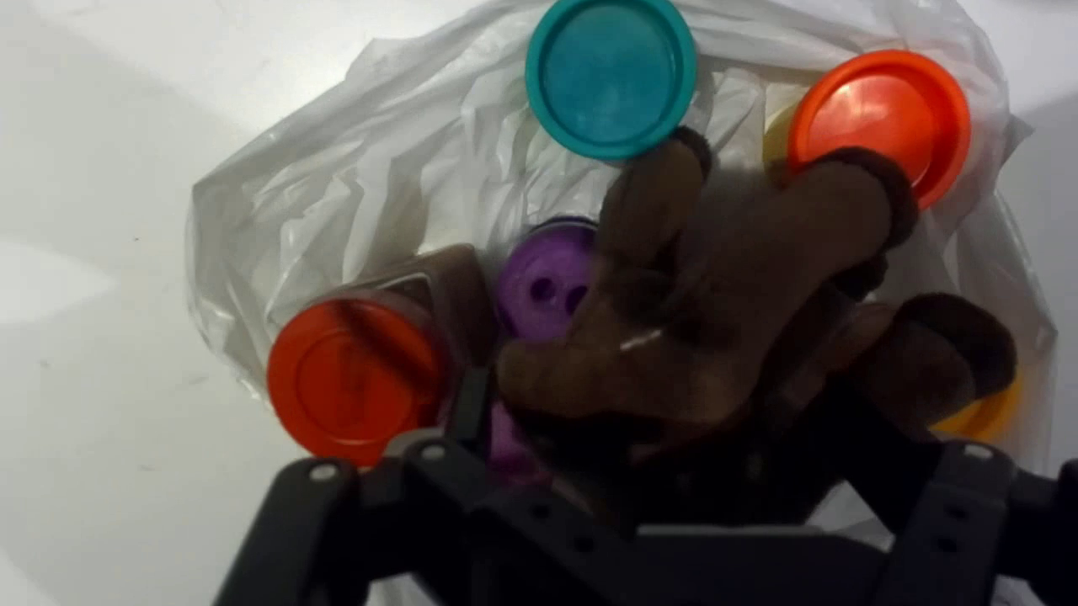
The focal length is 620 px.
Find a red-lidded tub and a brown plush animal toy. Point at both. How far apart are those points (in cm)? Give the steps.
Red-lidded tub: at (884, 119), depth ≈ 18.8 cm
Brown plush animal toy: at (725, 353), depth ≈ 13.6 cm
Offset in the image plane ≈ 9.3 cm
Depth offset = 18.8 - 13.6 = 5.2 cm
Straight-line distance = sqrt(offset in the image plane^2 + depth offset^2) = sqrt(9.3^2 + 5.2^2) = 10.7 cm
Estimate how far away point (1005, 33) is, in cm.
22.7
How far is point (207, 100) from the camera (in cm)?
24.4
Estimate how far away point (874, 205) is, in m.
0.144
